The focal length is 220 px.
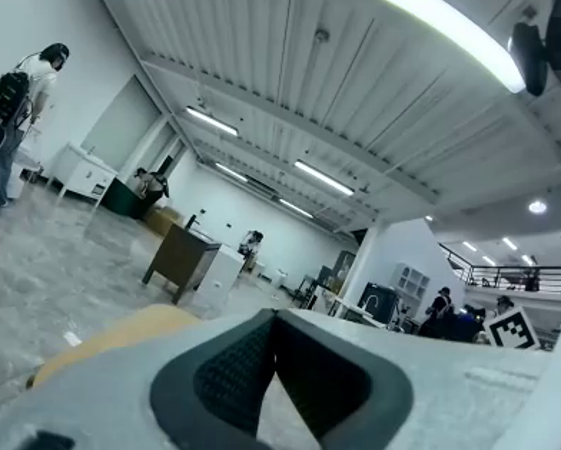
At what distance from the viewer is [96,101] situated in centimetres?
267.8

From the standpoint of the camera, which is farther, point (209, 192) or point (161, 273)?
point (209, 192)

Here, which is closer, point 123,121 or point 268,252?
point 123,121

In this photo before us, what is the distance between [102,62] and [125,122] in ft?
5.108

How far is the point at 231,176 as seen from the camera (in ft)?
18.769

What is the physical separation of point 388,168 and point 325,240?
10.224 feet

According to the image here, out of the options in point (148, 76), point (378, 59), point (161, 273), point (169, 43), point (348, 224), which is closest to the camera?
point (378, 59)

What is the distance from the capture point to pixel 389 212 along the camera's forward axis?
4311mm

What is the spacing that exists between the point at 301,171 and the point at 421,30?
3.782 metres

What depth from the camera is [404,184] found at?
115.52 inches

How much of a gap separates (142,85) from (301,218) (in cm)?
495.1

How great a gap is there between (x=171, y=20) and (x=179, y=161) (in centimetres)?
355.8

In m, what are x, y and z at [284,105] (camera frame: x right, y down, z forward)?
(0.059, -1.757, 2.881)

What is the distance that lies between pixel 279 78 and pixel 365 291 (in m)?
4.104

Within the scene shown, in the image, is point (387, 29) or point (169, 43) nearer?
point (387, 29)

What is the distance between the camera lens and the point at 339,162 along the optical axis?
3.638m

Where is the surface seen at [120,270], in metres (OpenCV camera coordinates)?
(-1.755, 0.536, 2.057)

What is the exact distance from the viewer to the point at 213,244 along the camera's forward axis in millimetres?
2537

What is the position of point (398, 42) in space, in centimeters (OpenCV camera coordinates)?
(99.6, -147.8, 128.6)

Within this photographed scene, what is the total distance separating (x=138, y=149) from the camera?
14.761 ft

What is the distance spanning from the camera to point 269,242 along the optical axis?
5644 mm

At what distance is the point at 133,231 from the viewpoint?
3.777 m

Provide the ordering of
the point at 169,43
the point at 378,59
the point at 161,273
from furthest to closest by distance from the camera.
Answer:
1. the point at 169,43
2. the point at 161,273
3. the point at 378,59
